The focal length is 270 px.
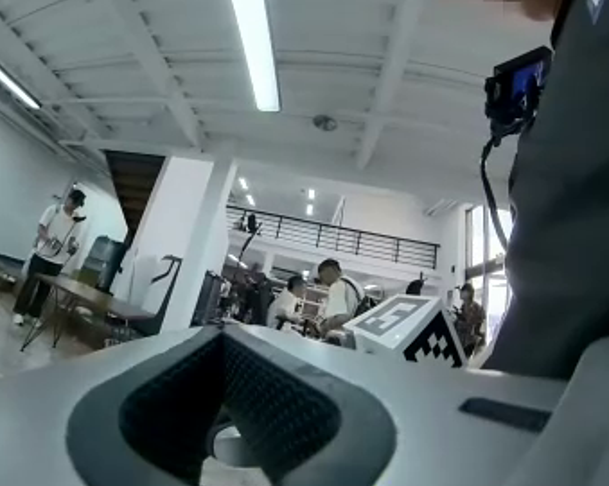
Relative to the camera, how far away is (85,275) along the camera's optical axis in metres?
3.44

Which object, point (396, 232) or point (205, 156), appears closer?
point (205, 156)

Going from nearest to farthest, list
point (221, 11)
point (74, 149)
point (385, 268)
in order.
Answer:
point (221, 11) < point (74, 149) < point (385, 268)

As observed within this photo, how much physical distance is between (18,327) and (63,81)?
3.24m

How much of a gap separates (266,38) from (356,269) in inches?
276.72

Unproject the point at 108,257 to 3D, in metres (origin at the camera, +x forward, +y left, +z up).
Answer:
(3.870, 3.292, -0.364)

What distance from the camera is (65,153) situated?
3450 millimetres

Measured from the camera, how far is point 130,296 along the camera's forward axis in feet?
10.30

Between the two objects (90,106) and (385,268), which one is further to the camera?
(385,268)

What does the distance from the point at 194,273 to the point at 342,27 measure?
2762 millimetres

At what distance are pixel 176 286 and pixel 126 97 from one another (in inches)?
92.28

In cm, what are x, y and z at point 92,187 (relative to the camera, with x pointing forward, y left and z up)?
(416.2, 411.8, 100.3)

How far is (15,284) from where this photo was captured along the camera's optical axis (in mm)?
2623

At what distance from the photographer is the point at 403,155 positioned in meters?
3.14

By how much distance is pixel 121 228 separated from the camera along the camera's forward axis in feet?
16.22

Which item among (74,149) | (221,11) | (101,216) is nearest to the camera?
(221,11)

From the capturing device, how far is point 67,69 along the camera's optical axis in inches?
77.38

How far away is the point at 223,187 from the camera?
3.16 metres

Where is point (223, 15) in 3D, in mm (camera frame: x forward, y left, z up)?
(1528, 501, 1702)

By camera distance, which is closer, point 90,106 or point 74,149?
point 90,106

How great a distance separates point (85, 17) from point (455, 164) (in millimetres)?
4213

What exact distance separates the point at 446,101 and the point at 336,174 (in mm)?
1444

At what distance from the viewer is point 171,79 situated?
218.0cm
